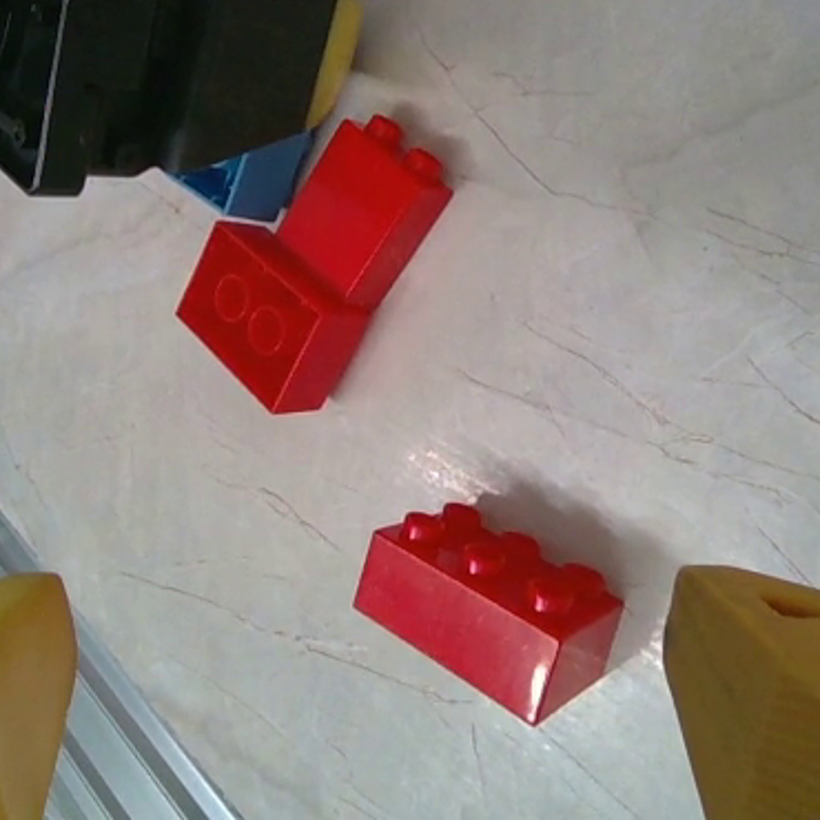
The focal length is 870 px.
A graduated filter darkens the photo progressively toward its top edge. Which of the red lego at <524, 626> or the blue plastic brick at <247, 187> gets darkened more? The blue plastic brick.
Turn this photo 90° to the right: does the blue plastic brick at <247, 187> end up below or above the red lego at <524, 626>? Above.
With left and right reversed by mistake, which of the blue plastic brick at <247, 187> or the red lego at <524, 626> would be picked as 'the one on the right'? The blue plastic brick.
